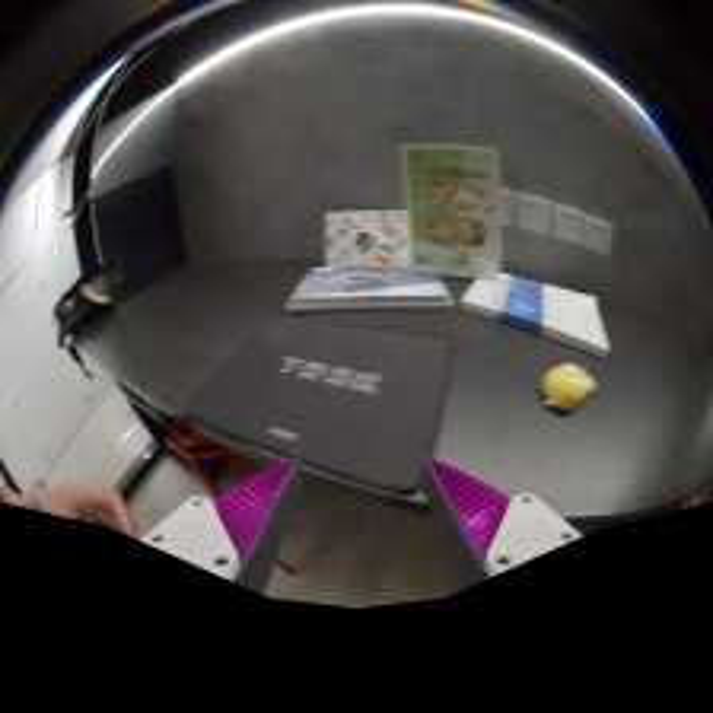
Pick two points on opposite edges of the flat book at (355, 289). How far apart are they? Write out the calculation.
True size ~ 27.4 cm
Edge pixels: (297, 289), (444, 289)
Size in pixels = 444 - 297 = 147 px
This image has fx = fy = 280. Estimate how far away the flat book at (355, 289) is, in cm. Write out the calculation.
Distance = focal length * true size / size in pixels = 280 * 27.4 / 147 = 52.2 cm
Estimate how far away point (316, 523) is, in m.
0.903
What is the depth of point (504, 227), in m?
0.532
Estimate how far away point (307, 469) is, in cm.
23.9
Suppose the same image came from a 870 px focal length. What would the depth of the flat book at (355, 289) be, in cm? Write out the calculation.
Distance = focal length * true size / size in pixels = 870 * 27.4 / 147 = 162.2 cm
